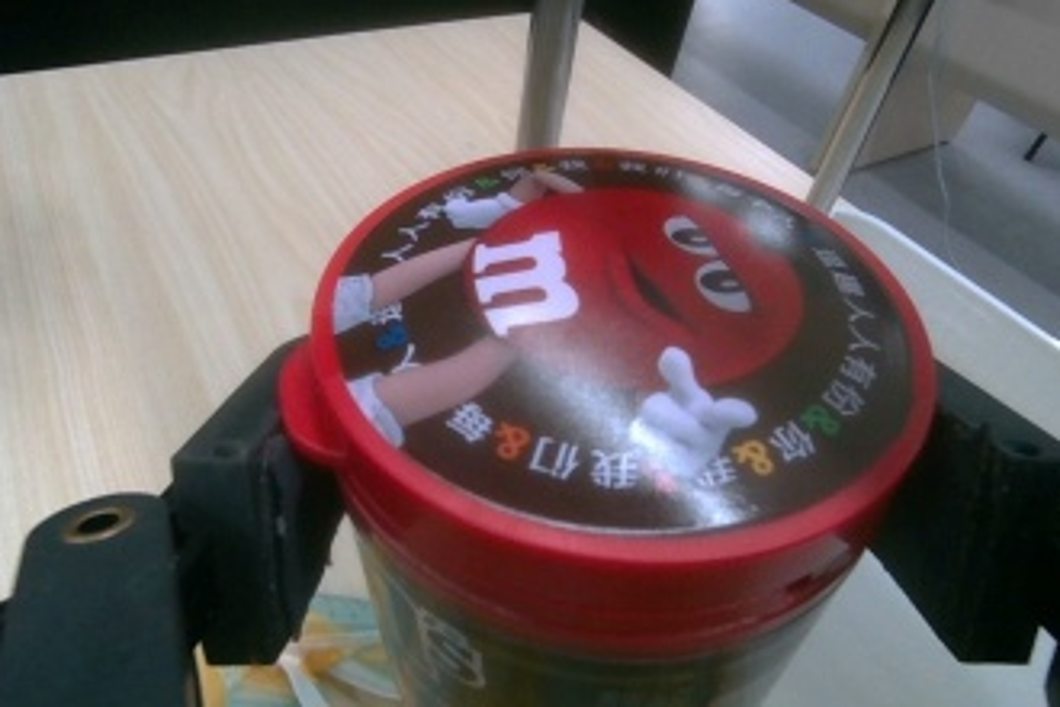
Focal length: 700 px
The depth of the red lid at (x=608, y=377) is 7.0 cm.
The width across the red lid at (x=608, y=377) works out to 6.4 cm.
